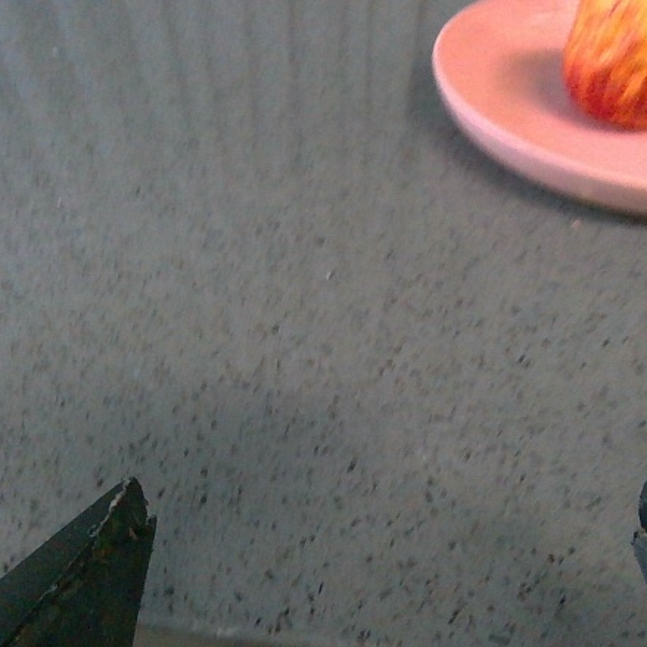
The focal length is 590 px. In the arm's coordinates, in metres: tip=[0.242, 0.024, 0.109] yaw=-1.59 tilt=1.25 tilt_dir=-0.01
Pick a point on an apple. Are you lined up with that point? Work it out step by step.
Apple: pixel (644, 59)
Spot straight below the gripper: (363, 606)
Offset right in the image: about 0.119 m
Offset up in the image: about 0.197 m
Image right, in the arm's axes = (cos(yaw), sin(yaw)) = (cos(-1.59), sin(-1.59)) = (-0.019, -1.000)
Image up, in the arm's axes = (-sin(yaw), cos(yaw)) = (1.000, -0.019)
Move = offset right * image right + offset up * image up = 0.119 * (-0.019, -1.000) + 0.197 * (1.000, -0.019) = (0.195, -0.123) m
New position = tip + move = (0.242, 0.024) + (0.195, -0.123) = (0.437, -0.099) m
Distance to move = sqrt(0.195^2 + (-0.123)^2) = 0.231 m
Lined up (within 0.02 m)? 0.231 >= 0.02, so no
